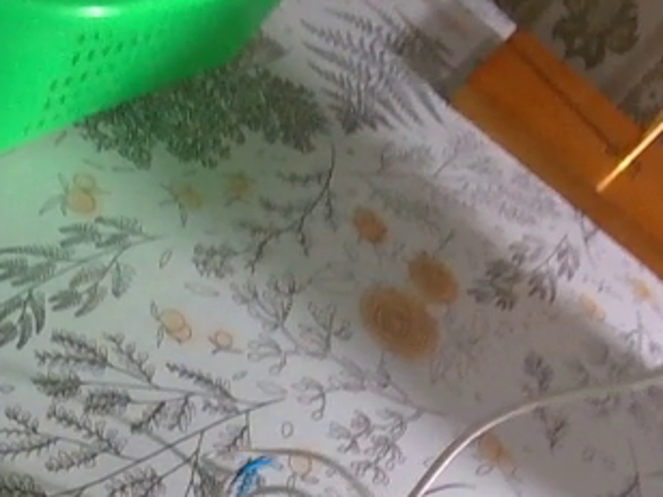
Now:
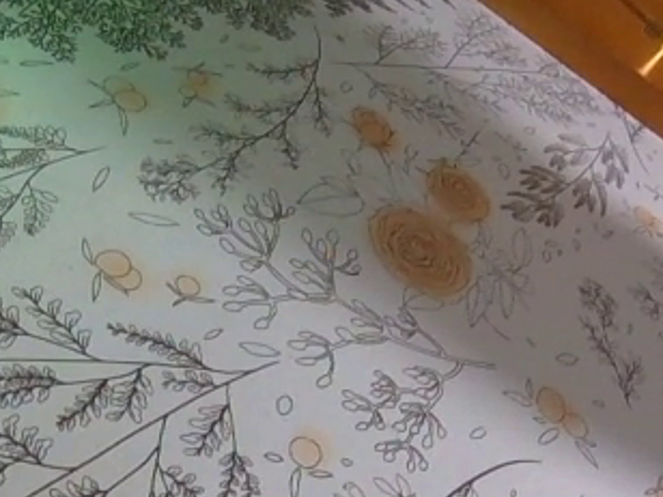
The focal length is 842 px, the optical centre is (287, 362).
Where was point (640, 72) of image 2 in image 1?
[596, 187]
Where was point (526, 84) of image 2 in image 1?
[499, 192]
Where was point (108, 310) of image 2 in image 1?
[167, 354]
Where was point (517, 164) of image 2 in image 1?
[484, 257]
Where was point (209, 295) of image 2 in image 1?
[238, 347]
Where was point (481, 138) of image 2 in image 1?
[456, 236]
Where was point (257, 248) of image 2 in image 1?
[275, 315]
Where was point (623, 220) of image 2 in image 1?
[568, 306]
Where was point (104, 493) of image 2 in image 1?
[159, 478]
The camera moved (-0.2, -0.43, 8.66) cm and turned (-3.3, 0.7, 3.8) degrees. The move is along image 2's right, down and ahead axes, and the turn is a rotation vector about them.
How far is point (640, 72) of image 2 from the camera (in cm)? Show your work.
In image 1: (596, 187)
Lens distortion: small
With the camera's turn undone = (596, 187) rotated by (3.3, -0.7, -3.8) degrees = (575, 117)
Shift in x = 575 - 640 = -65 px
Pixels from centre = 575 - 287 = 288 px
Depth = (focal length * move right - pixels from centre * move ahead) / shift = (842 * (-0.2) - 288 * 8.66) / (-65) = (-168.4 - 2494.08) / (-65) = -2662.48 / (-65) = 41.0 cm
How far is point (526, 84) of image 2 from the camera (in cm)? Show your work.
In image 1: (499, 192)
Lens distortion: small
With the camera's turn undone = (499, 192) rotated by (3.3, -0.7, -3.8) degrees = (478, 128)
Shift in x = 478 - 526 = -48 px
Pixels from centre = 478 - 287 = 191 px
Depth = (focal length * move right - pixels from centre * move ahead) / shift = (842 * (-0.2) - 191 * 8.66) / (-48) = (-168.4 - 1654.06) / (-48) = -1822.46 / (-48) = 38.0 cm
